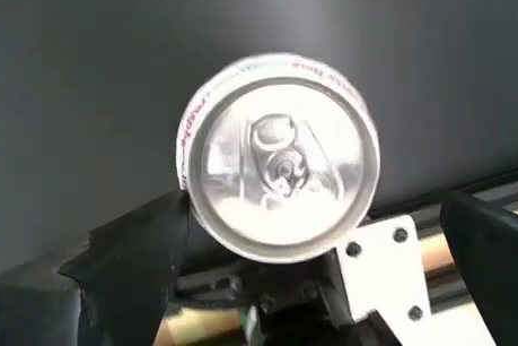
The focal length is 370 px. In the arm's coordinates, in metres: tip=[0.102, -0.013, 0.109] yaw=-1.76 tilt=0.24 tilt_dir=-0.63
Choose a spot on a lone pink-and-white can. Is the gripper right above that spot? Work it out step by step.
Lone pink-and-white can: pixel (279, 154)
Spot straight below the gripper: (315, 206)
Error right in the image ≈ -0.011 m
Error up in the image ≈ 0.016 m
Image right, in the arm's axes = (cos(yaw), sin(yaw)) = (cos(-1.76), sin(-1.76)) = (-0.188, -0.982)
Image up, in the arm's axes = (-sin(yaw), cos(yaw)) = (0.982, -0.188)
Move = error right * image right + error up * image up = -0.011 * (-0.188, -0.982) + 0.016 * (0.982, -0.188) = (0.018, 0.008) m
Target = tip + move = (0.102, -0.013) + (0.018, 0.008) = (0.120, -0.005) m
Distance to move = sqrt(0.018^2 + 0.008^2) = 0.01970 m
Lined up (within 0.02 m)? 0.01970 < 0.02, so yes
